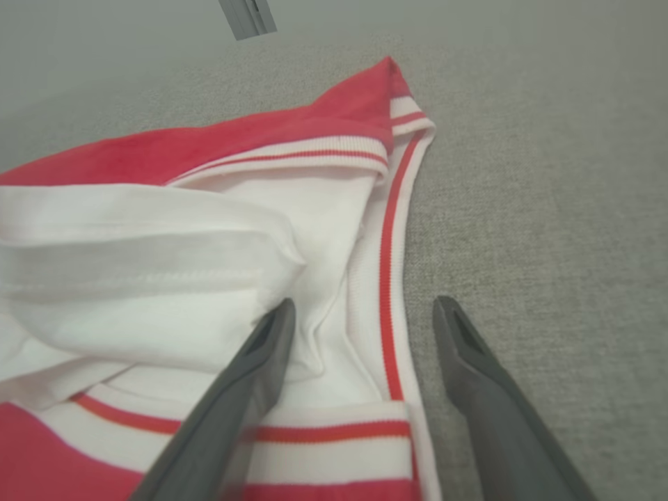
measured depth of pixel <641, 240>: 0.095 metres.
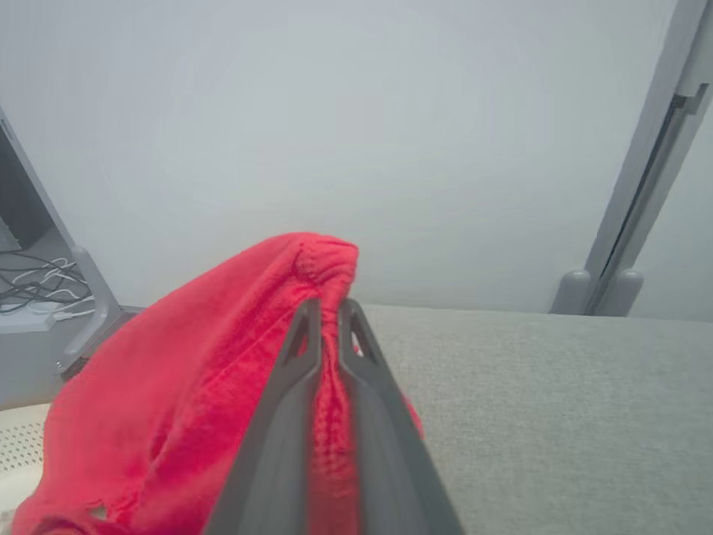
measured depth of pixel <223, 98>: 0.506 metres.
